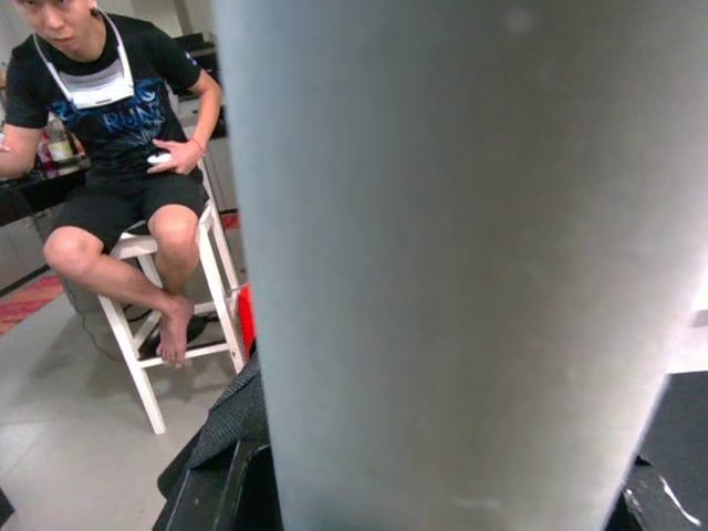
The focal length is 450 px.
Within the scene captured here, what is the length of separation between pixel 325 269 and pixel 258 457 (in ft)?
0.115

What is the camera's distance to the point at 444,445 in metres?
0.058

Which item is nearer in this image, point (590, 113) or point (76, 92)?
point (590, 113)

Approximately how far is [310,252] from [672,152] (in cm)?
3.8

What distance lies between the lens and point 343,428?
60mm

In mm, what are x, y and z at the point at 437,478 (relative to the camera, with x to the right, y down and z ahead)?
(12, 30, 60)

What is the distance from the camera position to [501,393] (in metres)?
0.053

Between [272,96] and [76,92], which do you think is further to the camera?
[76,92]

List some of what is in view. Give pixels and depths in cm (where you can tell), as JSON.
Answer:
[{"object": "leg", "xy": [465, 267], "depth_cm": 4.8}, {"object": "person", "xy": [117, 154]}, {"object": "white stool", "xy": [218, 290]}]

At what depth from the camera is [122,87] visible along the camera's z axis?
1.278 metres

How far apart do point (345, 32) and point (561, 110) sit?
0.070 feet

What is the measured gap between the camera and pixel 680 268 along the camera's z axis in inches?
1.91

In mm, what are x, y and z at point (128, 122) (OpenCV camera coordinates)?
(-675, -416, 1337)

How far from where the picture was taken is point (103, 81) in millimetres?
1257

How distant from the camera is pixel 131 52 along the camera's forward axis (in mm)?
1270

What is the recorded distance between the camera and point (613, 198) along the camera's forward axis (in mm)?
45

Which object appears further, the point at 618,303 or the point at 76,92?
the point at 76,92
